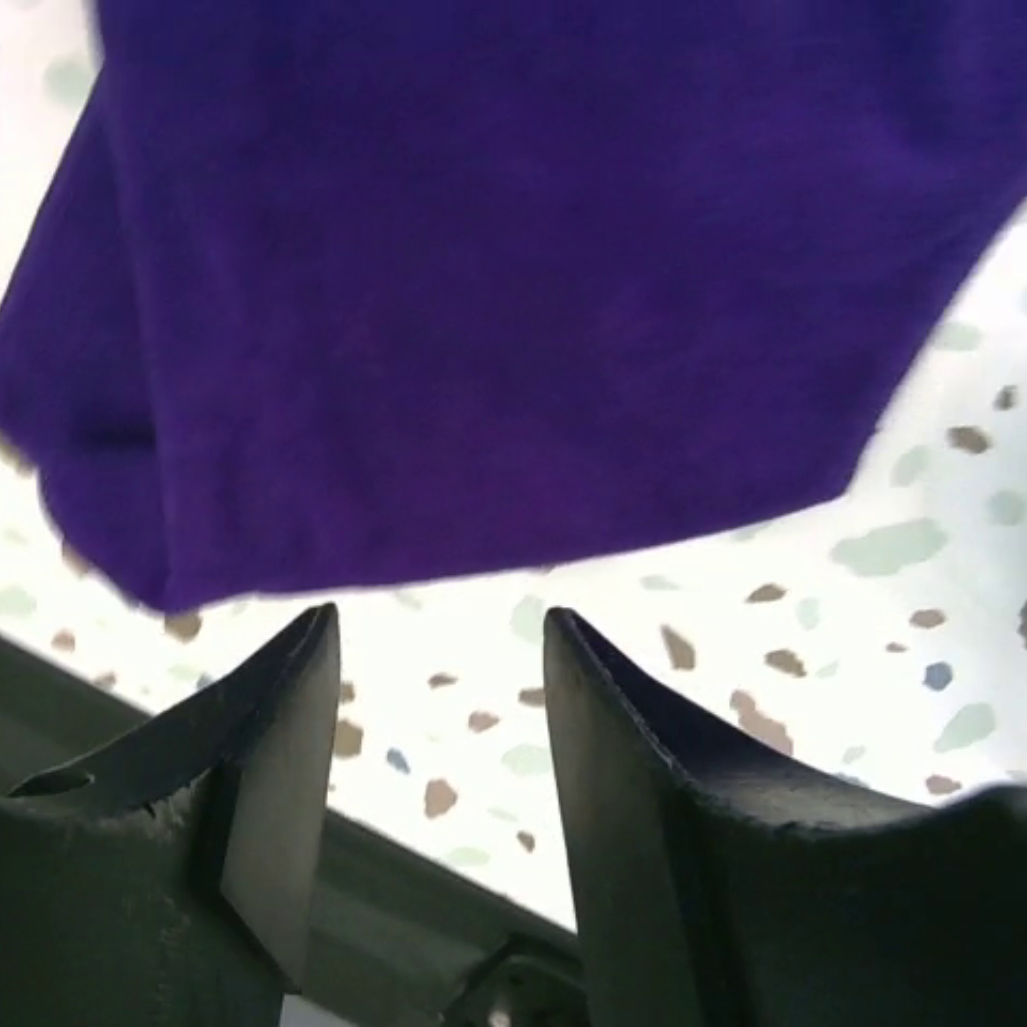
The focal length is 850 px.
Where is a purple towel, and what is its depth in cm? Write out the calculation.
Pixel: (399, 289)
Edge pixels: (3, 304), (944, 304)
Span in the image = 944 - 3 = 941 px
Physical span ≈ 24.7 cm
Depth = focal length * physical span / span in the image = 850 * 24.7 / 941 = 22.3 cm
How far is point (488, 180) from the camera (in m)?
0.195
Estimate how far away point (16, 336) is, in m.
0.241
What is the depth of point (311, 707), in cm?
11.5
